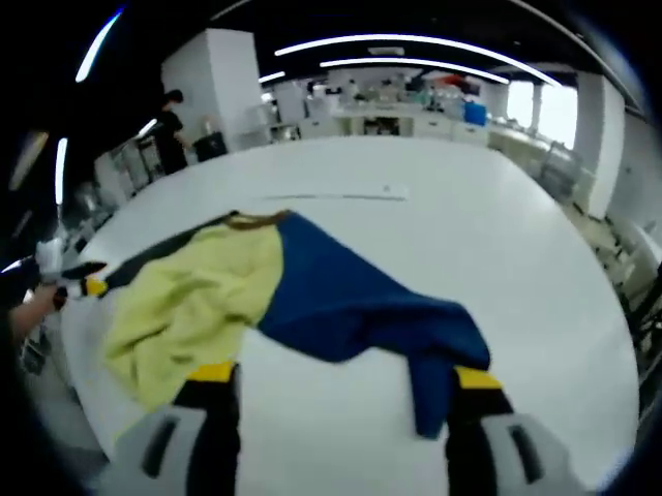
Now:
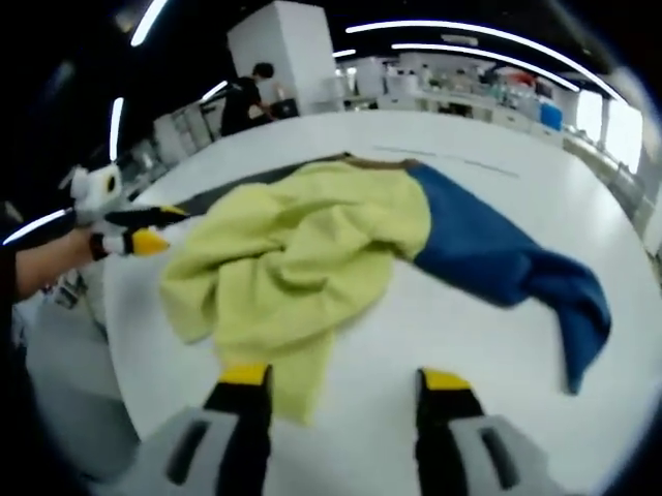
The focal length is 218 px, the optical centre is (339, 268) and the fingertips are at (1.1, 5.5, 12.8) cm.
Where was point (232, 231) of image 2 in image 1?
[140, 313]
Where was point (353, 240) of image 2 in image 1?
[207, 319]
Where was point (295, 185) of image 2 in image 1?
[187, 257]
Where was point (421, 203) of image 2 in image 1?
[275, 264]
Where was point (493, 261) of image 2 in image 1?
[320, 323]
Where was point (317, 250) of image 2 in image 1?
[183, 331]
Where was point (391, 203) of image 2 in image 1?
[250, 269]
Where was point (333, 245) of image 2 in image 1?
[193, 326]
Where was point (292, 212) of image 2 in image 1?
[178, 290]
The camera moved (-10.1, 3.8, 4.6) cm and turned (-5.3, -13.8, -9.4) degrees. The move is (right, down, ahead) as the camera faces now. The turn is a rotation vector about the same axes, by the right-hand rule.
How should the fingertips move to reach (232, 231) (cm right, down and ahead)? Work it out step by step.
In image 1: (140, 313)
Lens distortion: too large to triangulate
Depth ≈ 19.5 cm
Right of the camera ≈ -10.7 cm
Down from the camera ≈ -3.6 cm
From the fingertips = (right, down, depth) − fingertips = (-10.7, -3.6, 19.5) − (1.1, 5.5, 12.8) = (-11.8, -9.1, 6.7) cm
Between the fingers? no
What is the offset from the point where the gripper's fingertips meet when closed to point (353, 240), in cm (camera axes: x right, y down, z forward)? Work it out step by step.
In image 1: (207, 319)
Lens distortion: too large to triangulate
Depth ≈ 17.5 cm
Right of the camera = (x − centre x) × depth ÷ focal length = (353 − 339) × 17.5 ÷ 218 = 1.1 cm
Down from the camera = (y − centre y) × depth ÷ focal length = (240 − 268) × 17.5 ÷ 218 = -2.2 cm
From the fingertips = (right, down, depth) − fingertips = (1.1, -2.2, 17.5) − (1.1, 5.5, 12.8) = (0.0, -7.7, 4.7) cm
Between the fingers? no
